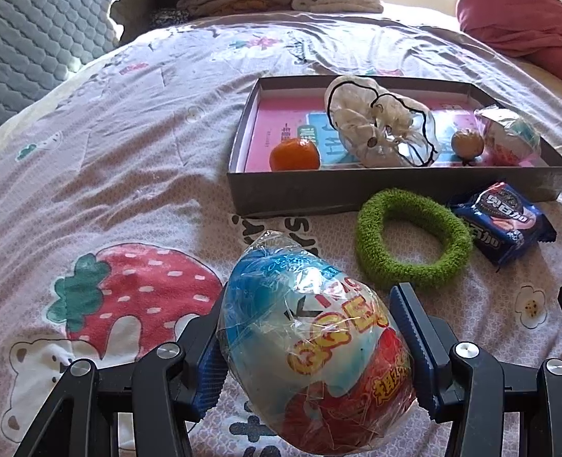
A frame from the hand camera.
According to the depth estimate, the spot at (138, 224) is 23.1 cm from the camera.
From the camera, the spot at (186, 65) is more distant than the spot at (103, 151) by 20.5 cm.
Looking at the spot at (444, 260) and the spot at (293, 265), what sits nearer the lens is the spot at (293, 265).
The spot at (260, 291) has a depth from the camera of 8.5 cm.
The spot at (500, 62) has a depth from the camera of 50.1 cm.
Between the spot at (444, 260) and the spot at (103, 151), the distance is 33.6 cm.
